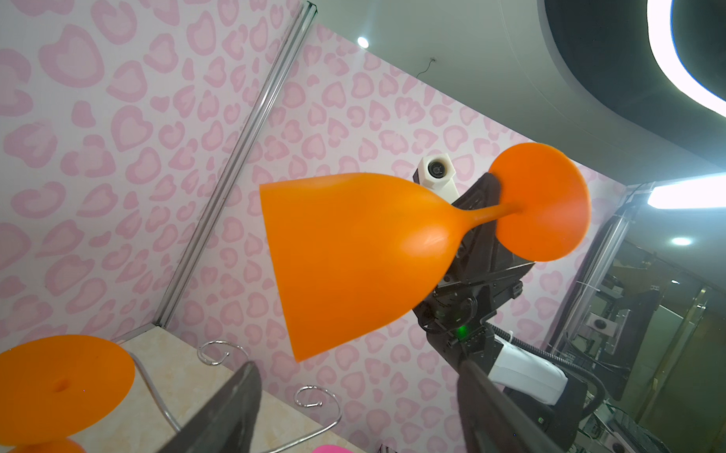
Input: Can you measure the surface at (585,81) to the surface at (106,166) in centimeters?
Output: Roughly 283.2 centimetres.
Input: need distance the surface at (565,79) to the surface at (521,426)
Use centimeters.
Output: roughly 263.6 centimetres
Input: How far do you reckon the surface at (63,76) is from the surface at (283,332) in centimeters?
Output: My estimate is 67.0 centimetres.
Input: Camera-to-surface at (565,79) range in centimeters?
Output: I'd estimate 198.9 centimetres.
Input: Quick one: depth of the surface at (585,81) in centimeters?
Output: The depth is 205.3 centimetres.
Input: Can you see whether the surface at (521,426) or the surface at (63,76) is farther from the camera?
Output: The surface at (63,76) is the farther one.
